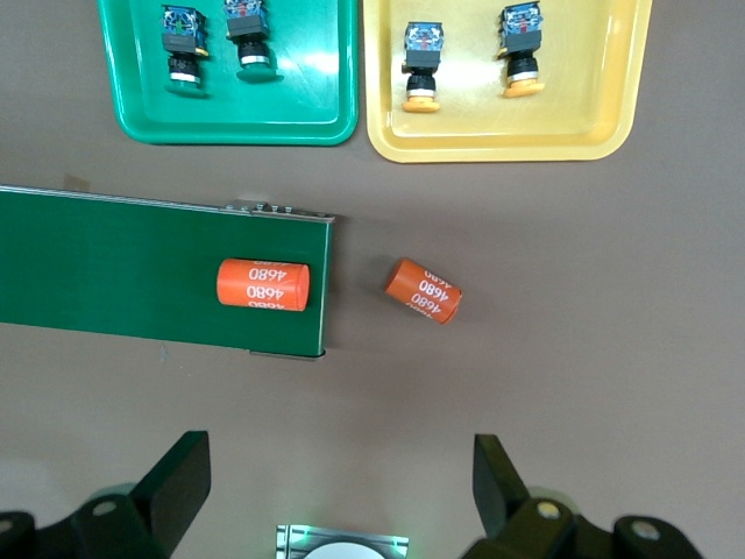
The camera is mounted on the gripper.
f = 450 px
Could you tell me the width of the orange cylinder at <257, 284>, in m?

0.048 m

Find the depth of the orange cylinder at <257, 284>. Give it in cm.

44.5 cm

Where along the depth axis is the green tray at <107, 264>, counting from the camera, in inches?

18.5 in

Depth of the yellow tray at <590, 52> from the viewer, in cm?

45.1 cm

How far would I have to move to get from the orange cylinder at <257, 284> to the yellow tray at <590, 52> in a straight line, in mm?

407 mm

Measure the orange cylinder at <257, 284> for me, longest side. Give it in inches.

3.6 in

